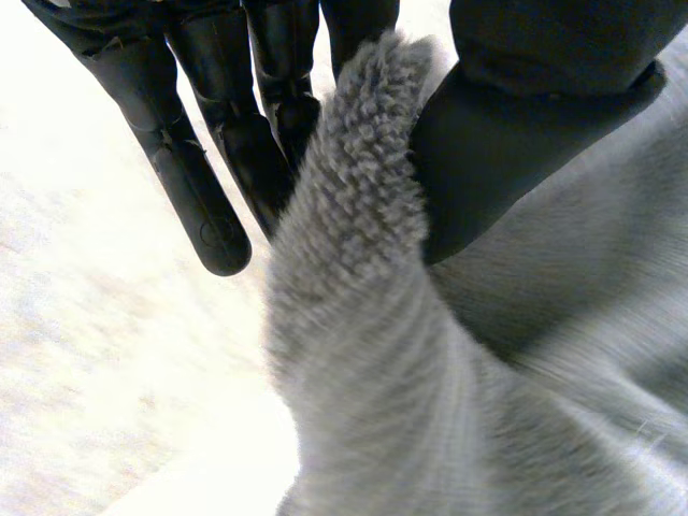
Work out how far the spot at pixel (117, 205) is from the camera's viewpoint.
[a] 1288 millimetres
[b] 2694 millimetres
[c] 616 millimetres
c
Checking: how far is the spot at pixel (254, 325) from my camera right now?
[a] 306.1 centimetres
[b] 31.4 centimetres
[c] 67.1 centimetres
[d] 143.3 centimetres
c
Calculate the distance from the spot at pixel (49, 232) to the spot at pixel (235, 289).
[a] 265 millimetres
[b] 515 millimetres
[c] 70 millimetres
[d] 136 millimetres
a
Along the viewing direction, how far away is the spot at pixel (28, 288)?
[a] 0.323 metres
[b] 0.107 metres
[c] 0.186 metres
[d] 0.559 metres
d
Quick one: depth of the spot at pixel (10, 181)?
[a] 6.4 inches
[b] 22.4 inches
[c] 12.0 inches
b
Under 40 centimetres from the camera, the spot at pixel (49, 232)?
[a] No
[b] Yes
a
